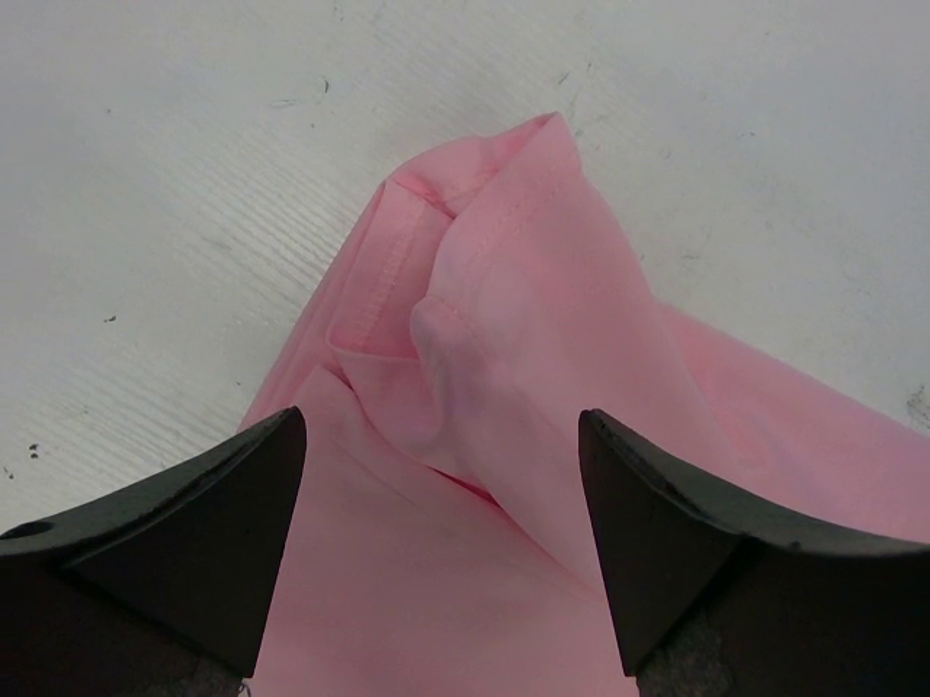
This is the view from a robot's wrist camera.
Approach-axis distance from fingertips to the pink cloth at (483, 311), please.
Roughly 2.4 inches
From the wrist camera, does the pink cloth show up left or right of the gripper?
Right
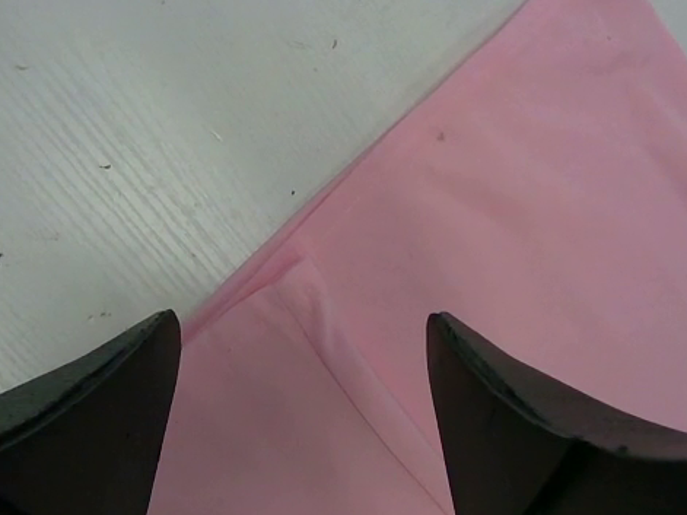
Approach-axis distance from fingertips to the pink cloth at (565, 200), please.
Roughly 5.0 inches
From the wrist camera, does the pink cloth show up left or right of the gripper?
Right
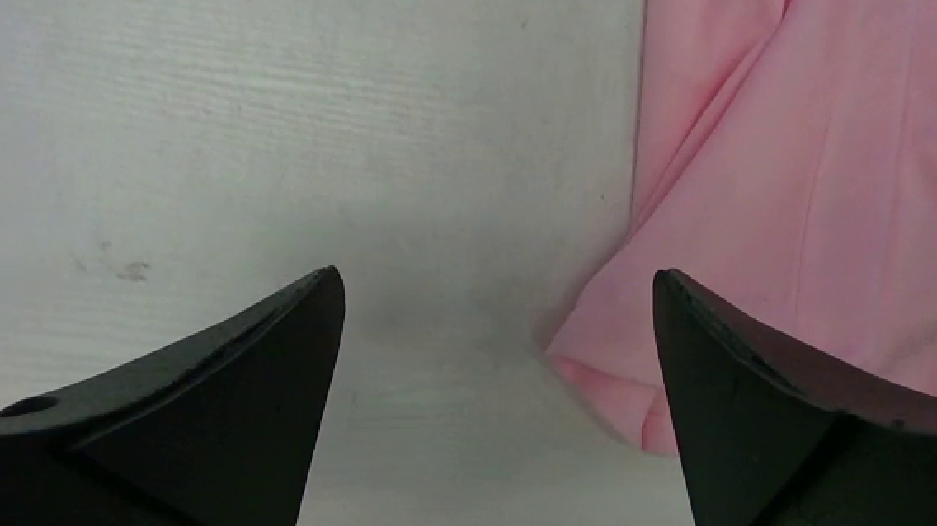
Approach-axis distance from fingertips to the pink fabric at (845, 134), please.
Roughly 4.8 inches
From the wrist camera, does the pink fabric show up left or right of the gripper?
Right
